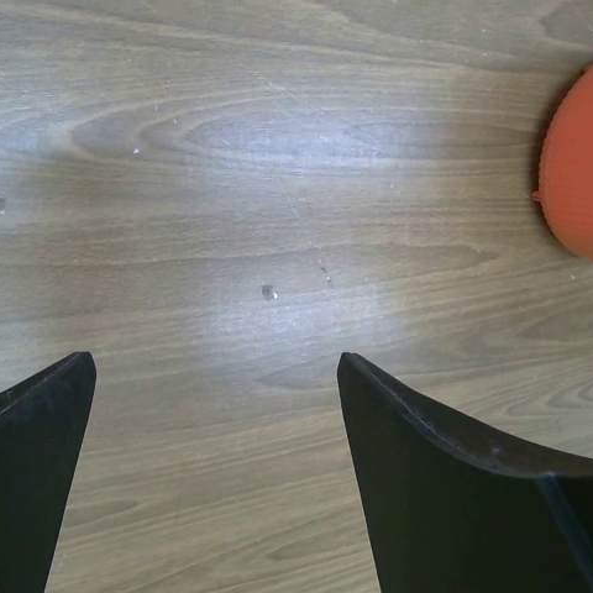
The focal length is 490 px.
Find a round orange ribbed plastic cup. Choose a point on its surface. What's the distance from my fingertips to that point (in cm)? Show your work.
Where the fingertips would meet: at (214, 363), depth ≈ 14.9 cm
Round orange ribbed plastic cup: at (582, 194), depth ≈ 29.2 cm
Ahead = object depth - fingertip depth = 29.2 - 14.9 = 14.3 cm
Right of the fingertips ≈ 21.8 cm
Down from the fingertips ≈ -8.4 cm
Total distance = sqrt(ahead^2 + right^2 + down^2) = sqrt(14.3^2 + 21.8^2 + (-8.4)^2) = 27.4 cm
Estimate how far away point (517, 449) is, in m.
0.076
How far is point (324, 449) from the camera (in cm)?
33.3
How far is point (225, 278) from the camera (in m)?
0.280
